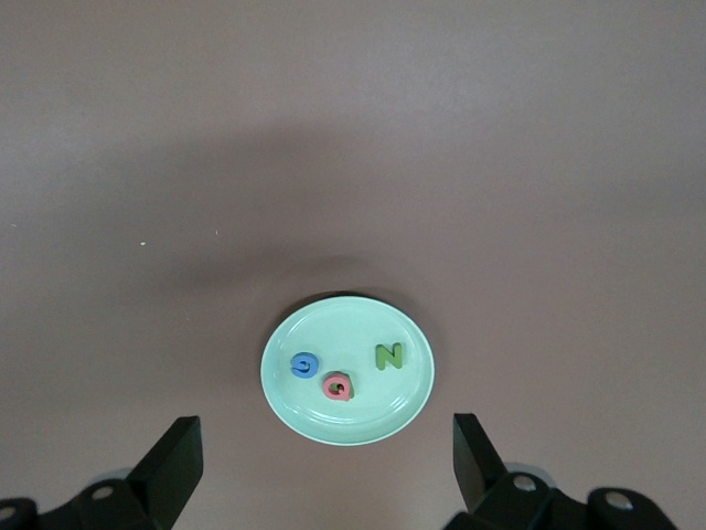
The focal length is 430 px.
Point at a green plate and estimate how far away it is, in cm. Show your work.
Pixel: (356, 336)
Opposite edges: (260, 371), (434, 371)
Apparent size = 434 - 260 = 174 px
True size: about 19.9 cm
Distance = focal length * true size / apparent size = 430 * 19.9 / 174 = 49.2 cm
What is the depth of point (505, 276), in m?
0.481
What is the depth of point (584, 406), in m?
0.540
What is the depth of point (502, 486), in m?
0.104
